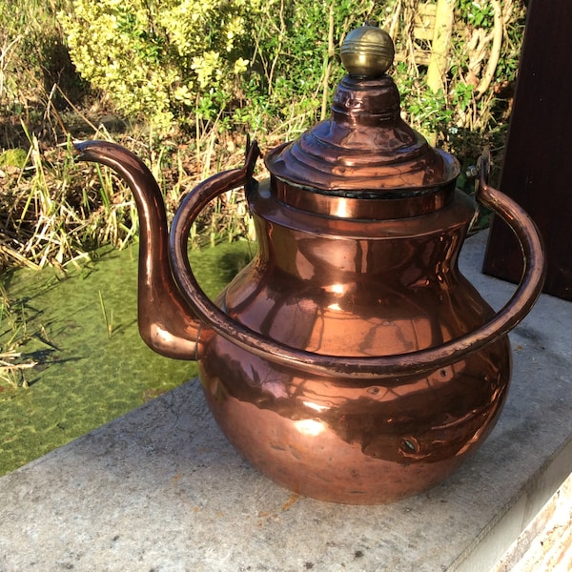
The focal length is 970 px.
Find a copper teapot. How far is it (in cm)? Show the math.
Pixel: (340, 299)
Edge pixels: (348, 36), (394, 498)
Apparent size = sqrt((394 - 348)^2 + (498 - 36)^2) = 464 px
Actual size: about 34.7 cm
Distance from the camera = focal length * actual size / apparent size = 970 * 34.7 / 464 = 72.5 cm
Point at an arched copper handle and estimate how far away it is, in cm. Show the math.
Pixel: (357, 362)
Edge pixels: (177, 282), (532, 305)
Apparent size = sqrt((532 - 177)^2 + (305 - 282)^2) = 356 px
Actual size: about 25.4 cm
Distance from the camera = focal length * actual size / apparent size = 970 * 25.4 / 356 = 69.2 cm
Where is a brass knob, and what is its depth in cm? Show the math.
Pixel: (367, 51)
Edge pixels: (344, 66), (390, 37)
Apparent size = sqrt((390 - 344)^2 + (66 - 37)^2) = 54 px
Actual size: about 4.0 cm
Distance from the camera = focal length * actual size / apparent size = 970 * 4.0 / 54 = 71.9 cm
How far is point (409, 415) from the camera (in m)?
0.714
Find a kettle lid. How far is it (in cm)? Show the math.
Pixel: (364, 136)
Edge pixels: (364, 26), (364, 197)
Apparent size = 197 - 26 = 171 px
Actual size: about 12.7 cm
Distance from the camera = focal length * actual size / apparent size = 970 * 12.7 / 171 = 72.0 cm
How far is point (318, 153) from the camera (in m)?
0.725
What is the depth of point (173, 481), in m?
0.842
